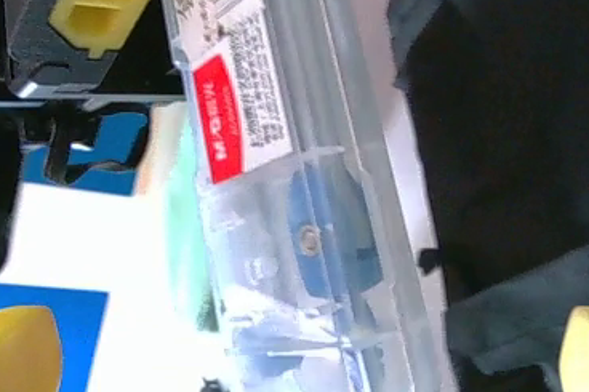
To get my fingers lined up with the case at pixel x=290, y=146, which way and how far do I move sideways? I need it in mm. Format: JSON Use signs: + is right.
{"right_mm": -4}
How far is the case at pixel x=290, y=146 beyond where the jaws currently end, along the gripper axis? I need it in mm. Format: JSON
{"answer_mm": 22}
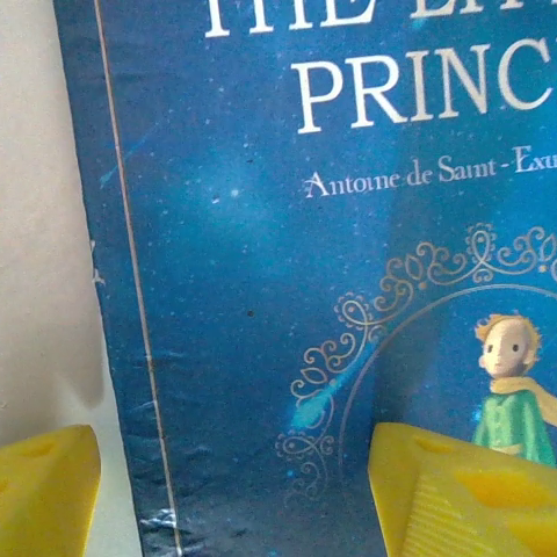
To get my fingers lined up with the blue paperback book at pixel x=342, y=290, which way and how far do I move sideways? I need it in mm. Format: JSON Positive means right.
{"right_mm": 22}
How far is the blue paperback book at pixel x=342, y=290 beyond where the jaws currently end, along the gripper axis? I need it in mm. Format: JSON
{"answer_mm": 12}
